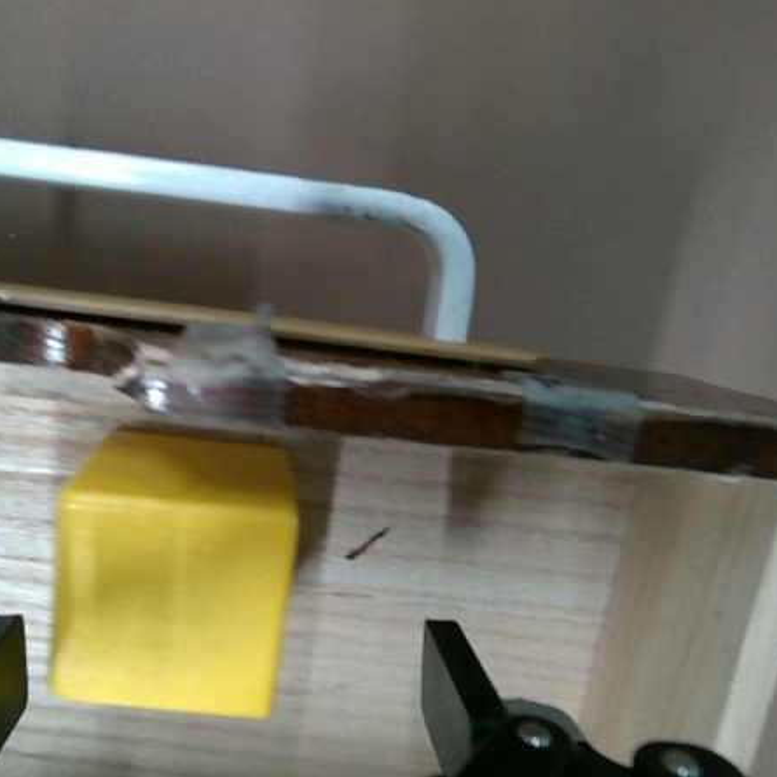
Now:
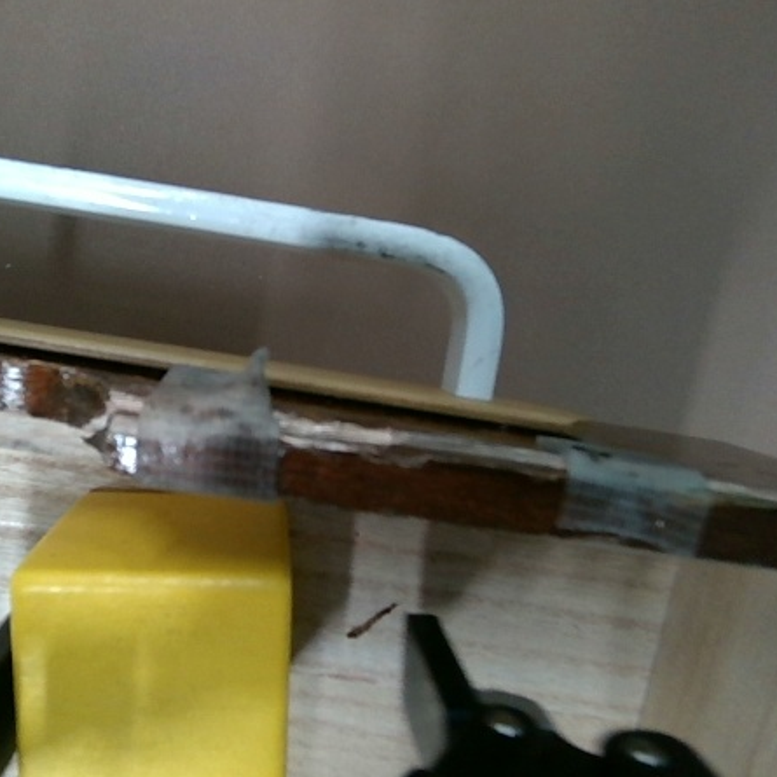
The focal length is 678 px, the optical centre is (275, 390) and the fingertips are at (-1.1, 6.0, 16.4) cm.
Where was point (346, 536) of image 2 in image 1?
[342, 470]
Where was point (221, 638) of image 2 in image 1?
[233, 557]
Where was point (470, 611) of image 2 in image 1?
[453, 533]
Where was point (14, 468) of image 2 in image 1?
[43, 421]
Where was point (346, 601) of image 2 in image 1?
[344, 528]
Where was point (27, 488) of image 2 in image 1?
[54, 438]
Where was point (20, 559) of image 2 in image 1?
[51, 502]
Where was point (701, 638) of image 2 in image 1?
[654, 544]
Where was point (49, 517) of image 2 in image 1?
[75, 464]
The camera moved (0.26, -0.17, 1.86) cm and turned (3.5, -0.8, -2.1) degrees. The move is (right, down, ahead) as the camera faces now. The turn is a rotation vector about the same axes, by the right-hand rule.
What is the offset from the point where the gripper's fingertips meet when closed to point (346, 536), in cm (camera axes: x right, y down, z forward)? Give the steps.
Same point in image 1: (342, 470)
Lens distortion: small
Corrected for the turn = (342, 470) rotated by (-3.5, 0.8, 2.1) degrees = (348, 515)
Disparity in y = 515 − 536 = -21 px
Pixels from centre = 515 − 390 = 125 px
Depth = (focal length × move down − pixels from centre × move ahead) / disparity = (678 × (-0.17) − 125 × 1.86) / (-21) = (-115.26 − 232.5) / (-21) = -347.76 / (-21) = 16.6 cm
Right of the camera = (x − centre x) × depth / focal length = (346 − 275) × 16.6 / 678 = 1.7 cm
Down from the camera = (y − centre y) × depth / focal length = (536 − 390) × 16.6 / 678 = 3.6 cm
From the fingertips = (right, down, depth) − fingertips = (1.7, 3.6, 16.6) − (-1.1, 6.0, 16.4) = (2.8, -2.4, 0.2) cm
Between the fingers? no
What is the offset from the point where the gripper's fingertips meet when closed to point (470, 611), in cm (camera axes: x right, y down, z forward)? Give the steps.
Same point in image 1: (453, 533)
Lens distortion: small
Corrected for the turn = (453, 533) rotated by (-3.5, 0.8, 2.1) degrees = (460, 584)
Disparity in y = 584 − 611 = -27 px
Pixels from centre = 584 − 390 = 194 px
Depth = (focal length × move down − pixels from centre × move ahead) / disparity = (678 × (-0.17) − 194 × 1.86) / (-27) = (-115.26 − 360.84) / (-27) = -476.1 / (-27) = 17.6 cm
Right of the camera = (x − centre x) × depth / focal length = (470 − 275) × 17.6 / 678 = 5.1 cm
Down from the camera = (y − centre y) × depth / focal length = (611 − 390) × 17.6 / 678 = 5.7 cm
From the fingertips = (right, down, depth) − fingertips = (5.1, 5.7, 17.6) − (-1.1, 6.0, 16.4) = (6.2, -0.3, 1.2) cm
Between the fingers? no
